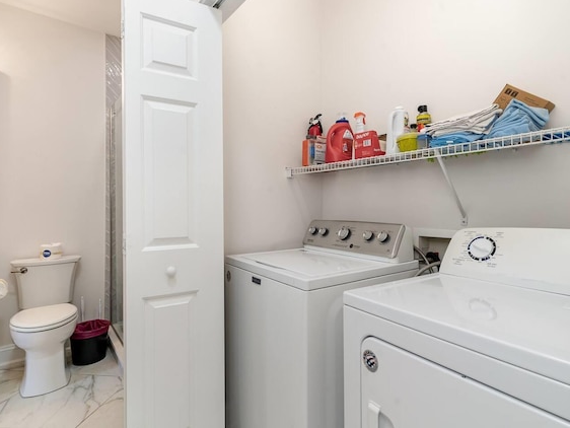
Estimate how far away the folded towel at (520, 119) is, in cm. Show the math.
Edge pixels: (490, 127), (549, 117)
Real size ≈ 22.8 cm
Size in pixels = √((549 − 490)² + (127 − 117)²) = 60 px
Focal length ≈ 310 px
Depth = focal length × real size / size in pixels = 310 × 22.8 / 60 = 117.8 cm
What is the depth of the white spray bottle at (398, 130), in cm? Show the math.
Edge pixels: (399, 106), (393, 154)
Real size ≈ 24.9 cm
Size in pixels = √((399 − 393)² + (154 − 106)²) = 48 px
Depth = focal length × real size / size in pixels = 310 × 24.9 / 48 = 160.8 cm
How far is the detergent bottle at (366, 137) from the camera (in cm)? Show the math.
Edge pixels: (361, 111), (361, 158)
Real size ≈ 25.7 cm
Size in pixels = 158 − 111 = 47 px
Depth = focal length × real size / size in pixels = 310 × 25.7 / 47 = 169.5 cm
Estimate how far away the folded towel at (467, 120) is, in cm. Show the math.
Edge pixels: (423, 133), (501, 108)
Real size ≈ 32.9 cm
Size in pixels = √((501 − 423)² + (133 − 108)²) = 82 px
Depth = focal length × real size / size in pixels = 310 × 32.9 / 82 = 124.4 cm
